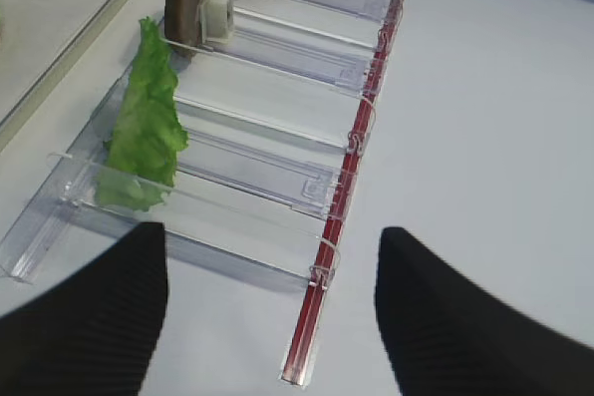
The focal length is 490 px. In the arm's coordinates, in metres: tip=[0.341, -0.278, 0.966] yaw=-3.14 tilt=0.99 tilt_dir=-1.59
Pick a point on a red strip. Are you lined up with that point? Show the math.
Red strip: at (297, 363)
Spot straight below the gripper: (263, 380)
Offset right in the image: about 0.019 m
Offset up in the image: about 0.008 m
Image right, in the arm's axes = (cos(yaw), sin(yaw)) = (cos(-3.14), sin(-3.14)) = (-1.000, -0.002)
Image up, in the arm's axes = (-sin(yaw), cos(yaw)) = (0.002, -1.000)
Move = offset right * image right + offset up * image up = 0.019 * (-1.000, -0.002) + 0.008 * (0.002, -1.000) = (-0.019, -0.008) m
Target = tip + move = (0.341, -0.278) + (-0.019, -0.008) = (0.322, -0.286) m
Distance to move = sqrt((-0.019)^2 + (-0.008)^2) = 0.021 m
Lined up (within 0.02 m)? 0.021 >= 0.02, so no
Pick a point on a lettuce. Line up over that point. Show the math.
Lettuce: at (148, 134)
Spot straight below the gripper: (263, 380)
Offset right in the image: about -0.068 m
Offset up in the image: about 0.113 m
Image right, in the arm's axes = (cos(yaw), sin(yaw)) = (cos(-3.14), sin(-3.14)) = (-1.000, -0.002)
Image up, in the arm's axes = (-sin(yaw), cos(yaw)) = (0.002, -1.000)
Move = offset right * image right + offset up * image up = -0.068 * (-1.000, -0.002) + 0.113 * (0.002, -1.000) = (0.068, -0.113) m
Target = tip + move = (0.341, -0.278) + (0.068, -0.113) = (0.409, -0.391) m
Distance to move = sqrt(0.068^2 + (-0.113)^2) = 0.132 m
Already lined up (within 0.02 m)? 0.132 >= 0.02, so no
